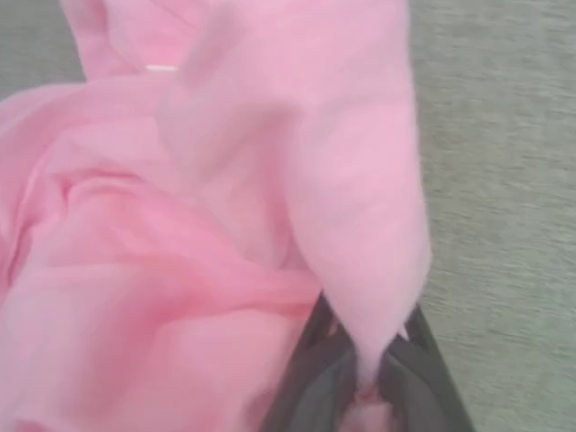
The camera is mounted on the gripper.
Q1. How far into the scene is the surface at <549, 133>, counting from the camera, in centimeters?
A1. About 13 cm.

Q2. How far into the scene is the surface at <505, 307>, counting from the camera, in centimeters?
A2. About 13 cm.

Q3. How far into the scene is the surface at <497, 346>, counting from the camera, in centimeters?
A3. About 13 cm.

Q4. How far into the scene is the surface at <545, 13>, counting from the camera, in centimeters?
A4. About 13 cm.

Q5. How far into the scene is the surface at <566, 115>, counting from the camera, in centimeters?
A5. About 12 cm.

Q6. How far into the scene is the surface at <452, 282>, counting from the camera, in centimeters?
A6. About 14 cm.

